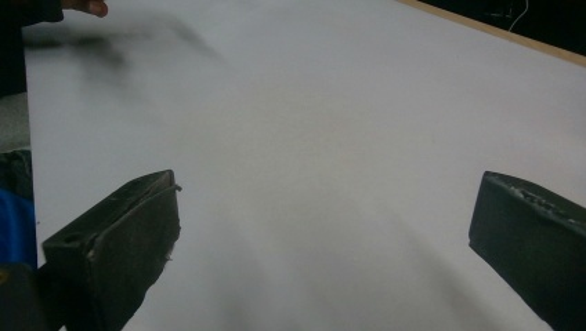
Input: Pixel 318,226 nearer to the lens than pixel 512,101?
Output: yes
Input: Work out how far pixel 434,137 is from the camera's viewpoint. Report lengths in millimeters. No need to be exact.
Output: approximately 233 millimeters
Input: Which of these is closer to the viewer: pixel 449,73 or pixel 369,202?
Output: pixel 369,202
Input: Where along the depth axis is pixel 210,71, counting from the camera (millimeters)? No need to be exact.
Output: approximately 300 millimeters
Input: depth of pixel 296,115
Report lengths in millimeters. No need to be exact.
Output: approximately 250 millimeters
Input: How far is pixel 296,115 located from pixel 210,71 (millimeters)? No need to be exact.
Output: approximately 112 millimeters
